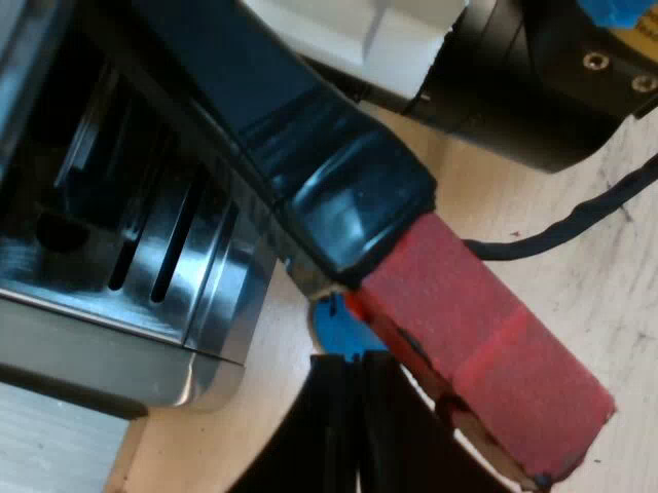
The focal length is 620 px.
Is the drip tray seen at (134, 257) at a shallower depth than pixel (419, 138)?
Yes.
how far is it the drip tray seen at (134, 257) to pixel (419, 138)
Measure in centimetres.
Straight line: 16.0 centimetres.
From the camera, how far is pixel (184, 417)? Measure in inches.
Somewhere near 10.8 inches.
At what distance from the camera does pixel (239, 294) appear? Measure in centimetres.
Looks like 23.7 centimetres.
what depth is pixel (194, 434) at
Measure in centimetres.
Pixel (194, 434) sits about 27.3 centimetres away.
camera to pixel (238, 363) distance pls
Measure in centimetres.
Roughly 25.6 centimetres.
